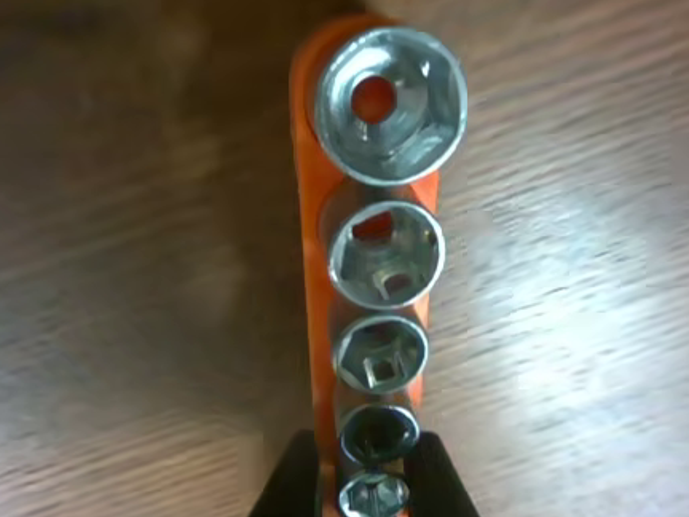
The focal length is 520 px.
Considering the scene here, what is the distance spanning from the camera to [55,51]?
7.2 cm

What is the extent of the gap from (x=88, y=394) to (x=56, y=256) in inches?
1.12

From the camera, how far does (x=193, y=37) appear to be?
0.07 m

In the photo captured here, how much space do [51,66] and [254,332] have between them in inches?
2.03

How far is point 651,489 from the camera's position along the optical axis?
125 mm

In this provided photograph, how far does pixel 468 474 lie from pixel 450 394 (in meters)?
0.02

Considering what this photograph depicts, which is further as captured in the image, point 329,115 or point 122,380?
point 122,380

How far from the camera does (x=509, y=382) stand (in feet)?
0.34

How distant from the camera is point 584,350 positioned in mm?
104

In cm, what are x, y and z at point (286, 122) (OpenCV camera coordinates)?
(-0.9, -2.1, 7.9)

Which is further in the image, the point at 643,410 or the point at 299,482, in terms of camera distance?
the point at 643,410

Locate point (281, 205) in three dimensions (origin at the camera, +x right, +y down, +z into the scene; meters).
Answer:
(-0.010, -0.009, 0.084)

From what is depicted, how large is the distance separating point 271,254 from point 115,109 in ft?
0.10

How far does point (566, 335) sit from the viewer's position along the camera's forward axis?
4.00 inches

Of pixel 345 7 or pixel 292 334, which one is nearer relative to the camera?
pixel 345 7

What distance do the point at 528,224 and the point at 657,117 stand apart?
0.03 metres

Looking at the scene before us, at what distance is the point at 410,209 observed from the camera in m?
0.07

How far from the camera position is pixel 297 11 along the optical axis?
7.3 cm

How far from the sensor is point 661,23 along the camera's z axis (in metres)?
0.08

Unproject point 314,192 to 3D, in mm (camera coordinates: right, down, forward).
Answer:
(-4, -9, 68)

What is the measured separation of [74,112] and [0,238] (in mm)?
24
